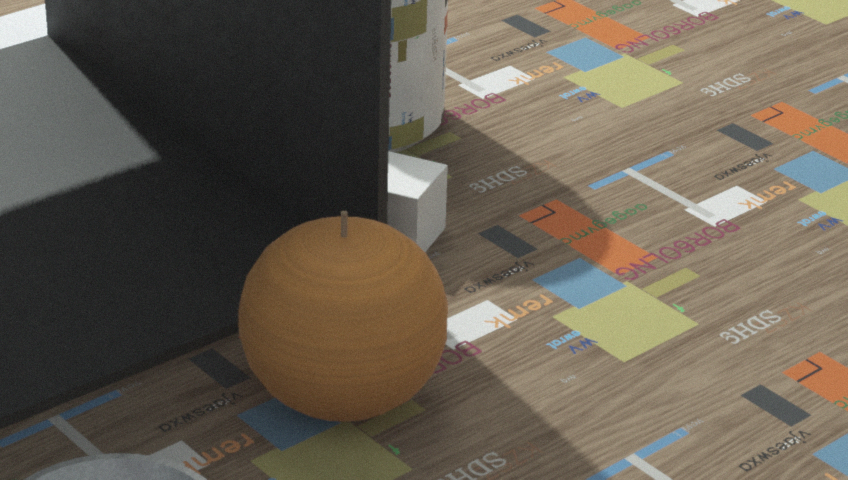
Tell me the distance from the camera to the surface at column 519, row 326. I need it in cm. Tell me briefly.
Looks like 84.7 cm.

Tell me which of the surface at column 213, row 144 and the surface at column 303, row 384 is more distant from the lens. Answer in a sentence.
That's the surface at column 213, row 144.

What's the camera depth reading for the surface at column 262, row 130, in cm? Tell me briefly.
Close to 91.2 cm.

